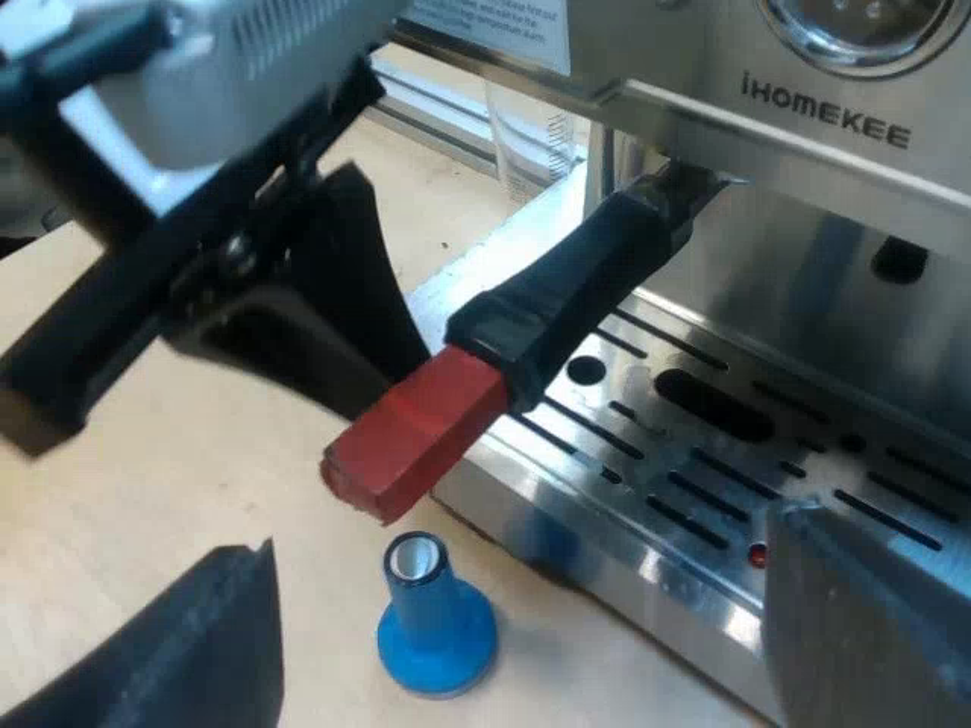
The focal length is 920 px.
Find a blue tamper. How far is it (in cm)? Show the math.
Pixel: (433, 615)
Opposite edges: (384, 613), (495, 613)
Size in the image = 495 − 384 = 111 px
Actual size ≈ 4.6 cm
Distance from the camera = focal length × actual size ÷ size in the image = 920 × 4.6 ÷ 111 = 38.1 cm
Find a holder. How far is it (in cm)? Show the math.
Pixel: (584, 281)
Opposite edges: (484, 291), (562, 364)
Size in the image = √((562 − 484)² + (364 − 291)²) = 107 px
Actual size ≈ 2.8 cm
Distance from the camera = focal length × actual size ÷ size in the image = 920 × 2.8 ÷ 107 = 24.1 cm
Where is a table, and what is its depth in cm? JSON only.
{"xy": [182, 486], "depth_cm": 46.5}
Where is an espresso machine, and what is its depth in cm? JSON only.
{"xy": [820, 304], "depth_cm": 38.2}
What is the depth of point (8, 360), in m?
0.18
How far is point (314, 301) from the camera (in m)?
0.23
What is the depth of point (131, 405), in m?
0.51
